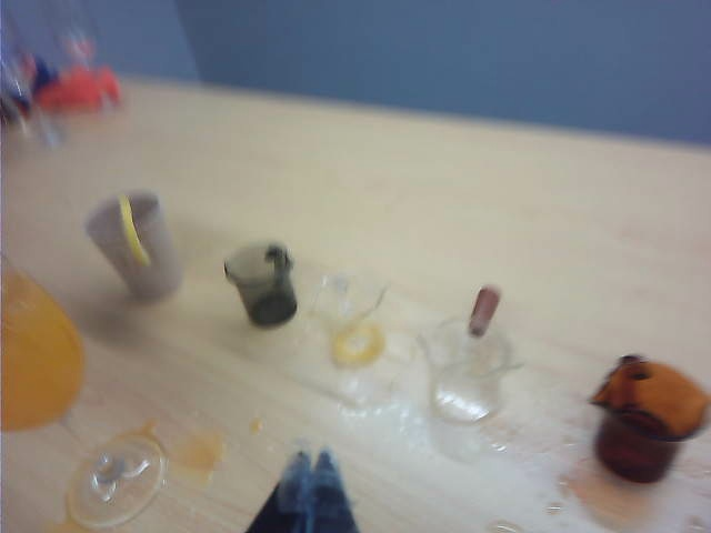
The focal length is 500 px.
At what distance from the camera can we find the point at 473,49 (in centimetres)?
169.4

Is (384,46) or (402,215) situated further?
(384,46)

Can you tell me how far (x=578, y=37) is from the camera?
4.878 feet

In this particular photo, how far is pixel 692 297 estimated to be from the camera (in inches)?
17.58

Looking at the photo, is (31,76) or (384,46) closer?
(31,76)

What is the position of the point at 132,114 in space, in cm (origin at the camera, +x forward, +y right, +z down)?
(94.1, -42.4, -27.8)

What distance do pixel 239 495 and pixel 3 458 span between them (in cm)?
21.5

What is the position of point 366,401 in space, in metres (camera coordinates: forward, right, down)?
(0.411, 0.003, 0.111)

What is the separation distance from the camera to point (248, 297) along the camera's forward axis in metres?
0.465

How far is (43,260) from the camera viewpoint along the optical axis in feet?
2.054

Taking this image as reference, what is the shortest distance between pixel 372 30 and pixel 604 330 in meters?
1.728

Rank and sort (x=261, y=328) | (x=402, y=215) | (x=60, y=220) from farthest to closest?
1. (x=60, y=220)
2. (x=402, y=215)
3. (x=261, y=328)

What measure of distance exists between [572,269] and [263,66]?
2193 mm

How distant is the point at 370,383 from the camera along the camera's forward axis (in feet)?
1.391

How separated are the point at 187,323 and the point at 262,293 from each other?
0.341ft

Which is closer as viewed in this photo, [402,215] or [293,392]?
[293,392]

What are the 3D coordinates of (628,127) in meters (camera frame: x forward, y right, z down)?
(1.564, 0.820, -0.425)

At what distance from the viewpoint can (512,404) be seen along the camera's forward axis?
39.2cm

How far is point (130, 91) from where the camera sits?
1.042 metres

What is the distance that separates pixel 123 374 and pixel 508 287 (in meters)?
0.370

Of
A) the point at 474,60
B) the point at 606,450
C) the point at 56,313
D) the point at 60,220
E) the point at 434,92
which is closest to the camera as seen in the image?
the point at 56,313

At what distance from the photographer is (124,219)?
0.451 m

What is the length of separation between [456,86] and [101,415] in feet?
5.508
